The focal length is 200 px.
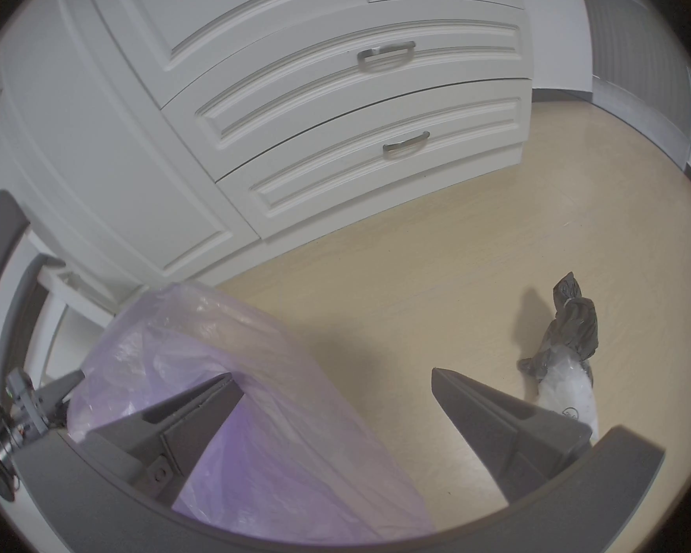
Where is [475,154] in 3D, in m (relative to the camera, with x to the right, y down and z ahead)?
(0.340, -0.311, 0.426)

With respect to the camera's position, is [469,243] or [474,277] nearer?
[474,277]

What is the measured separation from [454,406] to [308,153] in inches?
16.89

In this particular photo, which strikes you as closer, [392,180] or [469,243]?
[469,243]

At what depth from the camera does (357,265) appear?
45.5 centimetres

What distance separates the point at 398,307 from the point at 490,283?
0.582ft

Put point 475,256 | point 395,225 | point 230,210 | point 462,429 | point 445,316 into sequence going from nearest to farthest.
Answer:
point 462,429 → point 445,316 → point 475,256 → point 230,210 → point 395,225

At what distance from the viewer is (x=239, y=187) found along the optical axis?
0.374 m

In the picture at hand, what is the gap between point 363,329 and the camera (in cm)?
36.5

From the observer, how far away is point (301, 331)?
15.91 inches

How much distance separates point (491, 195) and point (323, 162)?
429 mm

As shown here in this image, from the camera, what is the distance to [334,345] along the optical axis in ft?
1.203

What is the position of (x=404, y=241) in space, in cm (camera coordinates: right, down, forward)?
(13.3, -7.7, 44.8)

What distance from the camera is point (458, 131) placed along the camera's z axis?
1.215ft

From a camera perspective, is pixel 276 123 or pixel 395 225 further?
pixel 395 225

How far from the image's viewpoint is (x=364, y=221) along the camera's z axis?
0.525 m

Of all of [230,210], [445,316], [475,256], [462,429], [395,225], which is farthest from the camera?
[395,225]

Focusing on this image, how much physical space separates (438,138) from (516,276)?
13.09 inches

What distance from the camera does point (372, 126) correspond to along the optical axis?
0.341 meters

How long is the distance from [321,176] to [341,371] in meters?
0.385

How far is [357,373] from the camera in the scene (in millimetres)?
324

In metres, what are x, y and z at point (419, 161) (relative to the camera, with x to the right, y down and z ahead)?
(0.173, -0.263, 0.417)

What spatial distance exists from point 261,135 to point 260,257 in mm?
327
